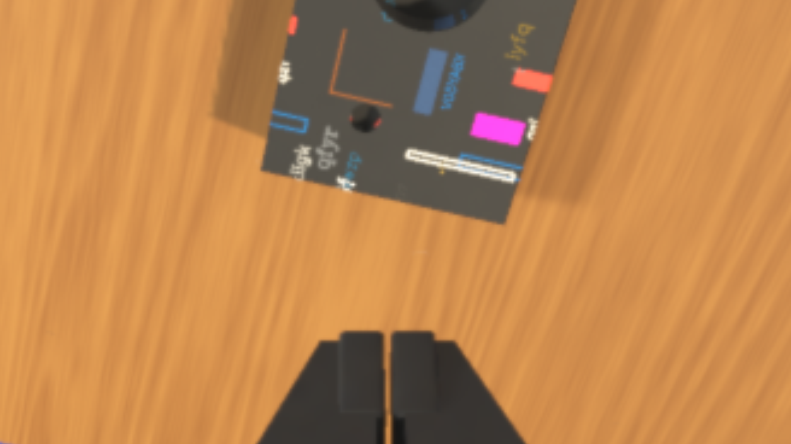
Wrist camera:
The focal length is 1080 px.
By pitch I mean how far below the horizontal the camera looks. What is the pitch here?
around 62 deg
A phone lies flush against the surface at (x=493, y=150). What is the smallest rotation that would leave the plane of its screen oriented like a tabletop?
around 0 deg
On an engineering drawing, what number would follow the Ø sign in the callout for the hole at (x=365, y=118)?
around 0.006 meters
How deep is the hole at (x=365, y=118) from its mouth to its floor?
around 0.003 meters
